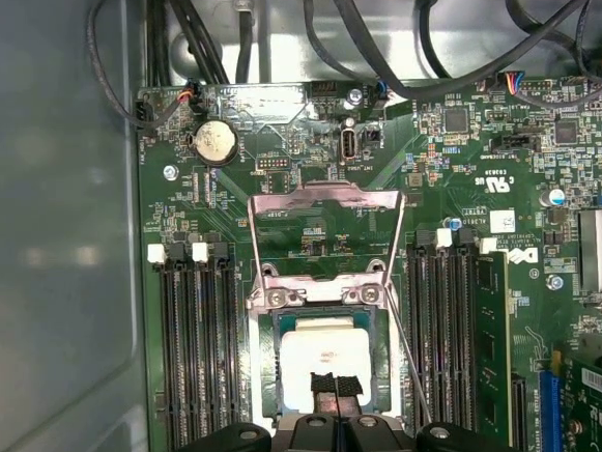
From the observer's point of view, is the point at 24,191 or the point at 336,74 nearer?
the point at 24,191

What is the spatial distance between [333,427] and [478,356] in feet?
0.40

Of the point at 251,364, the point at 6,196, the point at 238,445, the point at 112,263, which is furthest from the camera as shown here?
the point at 251,364

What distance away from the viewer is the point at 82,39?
16.6 centimetres

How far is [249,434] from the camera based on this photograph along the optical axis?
102 millimetres

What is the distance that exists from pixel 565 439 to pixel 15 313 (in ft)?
0.78

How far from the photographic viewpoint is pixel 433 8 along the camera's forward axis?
0.23 m

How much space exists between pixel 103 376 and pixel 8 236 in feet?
0.26

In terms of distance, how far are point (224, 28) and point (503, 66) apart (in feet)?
0.49

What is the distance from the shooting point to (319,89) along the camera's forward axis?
0.684 ft

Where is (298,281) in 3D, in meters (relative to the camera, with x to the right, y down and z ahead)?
(-0.001, 0.028, 0.205)

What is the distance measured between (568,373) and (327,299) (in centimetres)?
12.1

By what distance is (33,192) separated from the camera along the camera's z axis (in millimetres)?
132

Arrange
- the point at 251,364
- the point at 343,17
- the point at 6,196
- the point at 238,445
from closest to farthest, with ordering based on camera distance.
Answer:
the point at 238,445
the point at 6,196
the point at 343,17
the point at 251,364

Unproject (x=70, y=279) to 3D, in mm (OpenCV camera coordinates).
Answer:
(-84, 20, 151)

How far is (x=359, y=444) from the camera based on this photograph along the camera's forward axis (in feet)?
0.33

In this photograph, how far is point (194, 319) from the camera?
20.5cm

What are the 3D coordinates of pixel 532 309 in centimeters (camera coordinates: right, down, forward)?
(12.1, 4.4, 20.9)

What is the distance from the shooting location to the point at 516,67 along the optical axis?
22.4cm

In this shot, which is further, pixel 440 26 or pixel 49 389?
pixel 440 26

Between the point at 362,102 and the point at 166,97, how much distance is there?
0.329ft

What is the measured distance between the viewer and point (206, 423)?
0.20m

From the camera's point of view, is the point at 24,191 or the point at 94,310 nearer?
the point at 24,191
